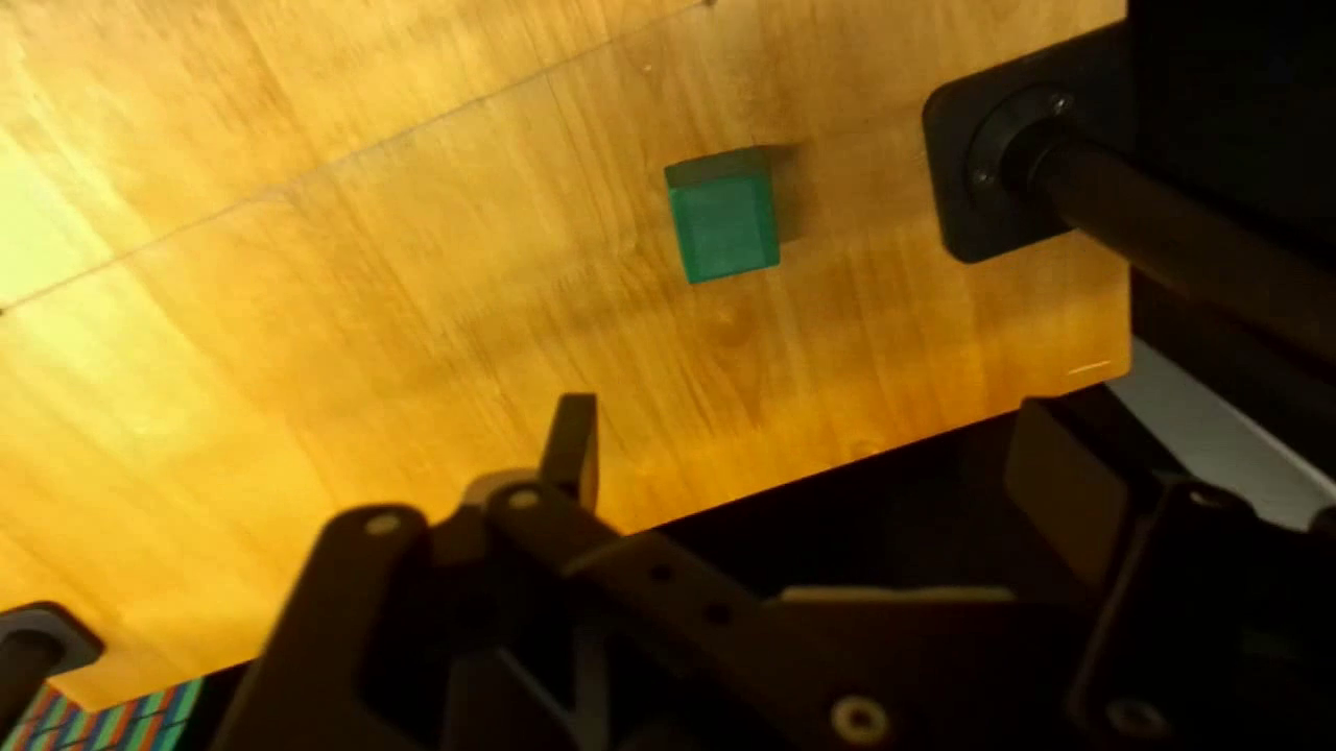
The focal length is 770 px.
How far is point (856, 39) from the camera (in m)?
0.304
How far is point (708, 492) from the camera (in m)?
0.412
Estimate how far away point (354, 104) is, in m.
0.304
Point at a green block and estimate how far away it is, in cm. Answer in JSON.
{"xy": [721, 196], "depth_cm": 28.1}
